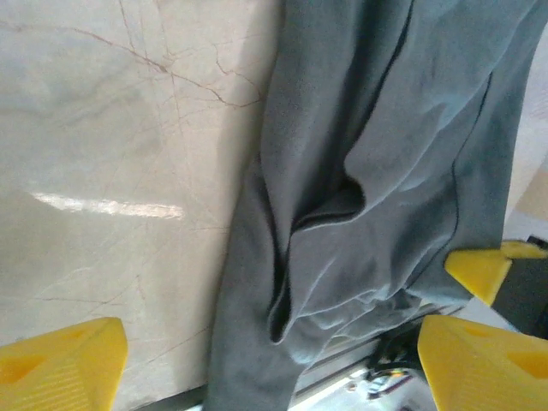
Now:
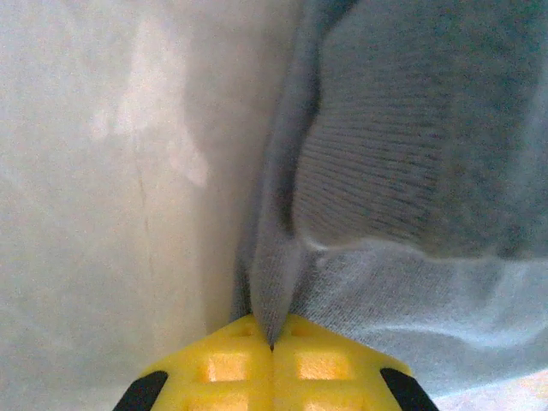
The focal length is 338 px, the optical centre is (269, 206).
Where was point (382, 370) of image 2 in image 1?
on the gripper
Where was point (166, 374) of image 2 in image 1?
on the gripper
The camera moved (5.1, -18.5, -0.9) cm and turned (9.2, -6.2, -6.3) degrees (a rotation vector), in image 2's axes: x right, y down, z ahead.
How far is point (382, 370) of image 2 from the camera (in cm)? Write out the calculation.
In image 1: it moves with the camera, so can't triangulate
Estimated depth ~ 6.2 cm
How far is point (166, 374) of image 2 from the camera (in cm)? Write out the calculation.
In image 1: it moves with the camera, so can't triangulate
Estimated depth ~ 6.2 cm
